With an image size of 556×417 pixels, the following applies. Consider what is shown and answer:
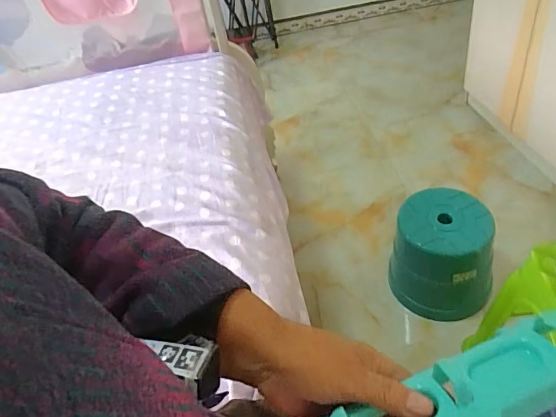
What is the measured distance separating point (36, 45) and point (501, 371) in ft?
4.668

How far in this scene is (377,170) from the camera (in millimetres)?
1627

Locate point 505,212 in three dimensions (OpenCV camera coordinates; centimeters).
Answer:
(76.5, 1.5, 133.7)

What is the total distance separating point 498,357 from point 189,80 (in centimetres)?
107.0

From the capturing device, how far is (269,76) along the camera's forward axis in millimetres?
2259

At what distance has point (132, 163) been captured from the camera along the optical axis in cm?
94.1

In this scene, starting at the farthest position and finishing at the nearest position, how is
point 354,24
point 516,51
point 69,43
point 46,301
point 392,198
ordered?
1. point 354,24
2. point 516,51
3. point 392,198
4. point 69,43
5. point 46,301

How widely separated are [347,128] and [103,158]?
1155mm

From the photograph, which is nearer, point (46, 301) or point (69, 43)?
point (46, 301)

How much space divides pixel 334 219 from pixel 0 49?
1120 mm

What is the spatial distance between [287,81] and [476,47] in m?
0.956

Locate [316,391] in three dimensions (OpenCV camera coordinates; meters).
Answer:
(0.028, 0.128, 0.301)

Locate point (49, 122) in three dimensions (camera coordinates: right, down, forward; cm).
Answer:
(-57.3, -22.2, 111.9)

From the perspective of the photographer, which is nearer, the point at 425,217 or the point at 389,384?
the point at 389,384

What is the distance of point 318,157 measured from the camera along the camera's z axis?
173.4 cm

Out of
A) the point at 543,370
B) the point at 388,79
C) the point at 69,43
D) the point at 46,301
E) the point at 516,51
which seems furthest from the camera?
the point at 388,79

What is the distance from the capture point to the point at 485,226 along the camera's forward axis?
39.39 inches

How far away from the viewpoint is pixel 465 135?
5.409ft

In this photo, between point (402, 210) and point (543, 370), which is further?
point (402, 210)

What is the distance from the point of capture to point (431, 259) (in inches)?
41.21

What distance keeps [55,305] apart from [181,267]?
114 mm

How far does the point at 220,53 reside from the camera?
1323 millimetres

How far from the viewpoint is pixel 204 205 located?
820 millimetres
